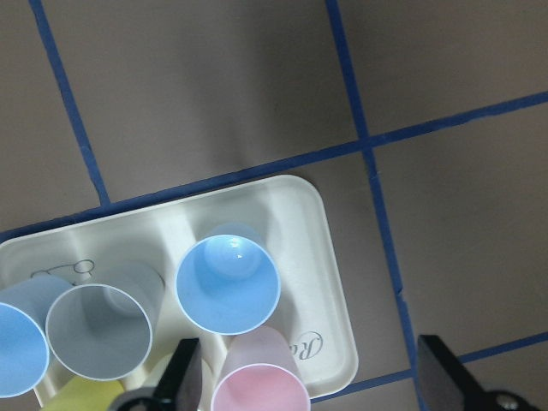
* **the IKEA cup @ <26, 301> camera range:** 29.6 cm.
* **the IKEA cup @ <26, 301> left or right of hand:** Left.
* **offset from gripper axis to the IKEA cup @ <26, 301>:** Left 20.0 cm; down 2.9 cm.
